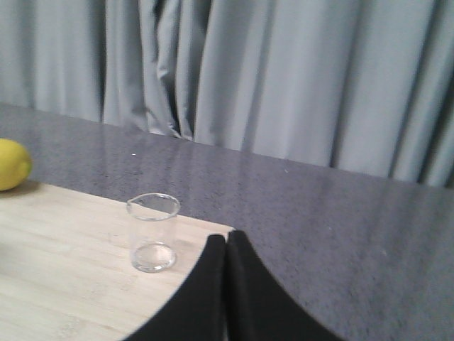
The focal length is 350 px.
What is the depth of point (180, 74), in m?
0.70
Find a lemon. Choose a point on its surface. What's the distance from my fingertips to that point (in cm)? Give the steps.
Where the fingertips would meet: pixel (231, 257), depth: about 11.7 cm
Lemon: pixel (15, 156), depth: about 42.2 cm
Forward = object depth - fingertip depth = 42.2 - 11.7 = 30.5 cm
Right of the fingertips: about -25.9 cm
Down from the fingertips: about -4.0 cm
Distance = sqrt(forward^2 + right^2 + down^2) = sqrt(30.5^2 + (-25.9)^2 + (-4.0)^2) = 40.2 cm
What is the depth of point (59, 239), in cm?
36.7
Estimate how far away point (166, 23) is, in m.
0.67
